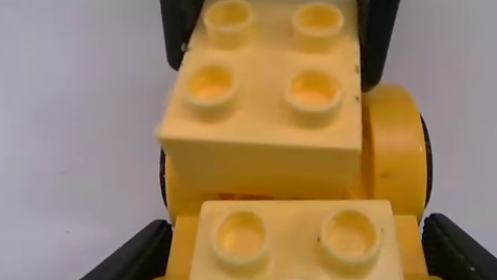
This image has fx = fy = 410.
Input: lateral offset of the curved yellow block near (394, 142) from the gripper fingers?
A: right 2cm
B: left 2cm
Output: A
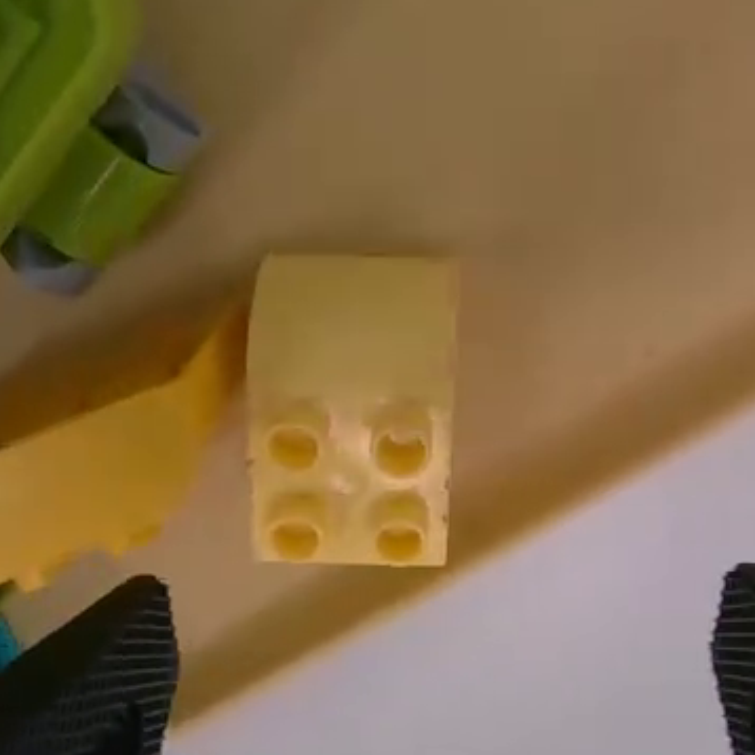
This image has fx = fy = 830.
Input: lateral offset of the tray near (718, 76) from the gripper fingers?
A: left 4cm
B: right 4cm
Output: B
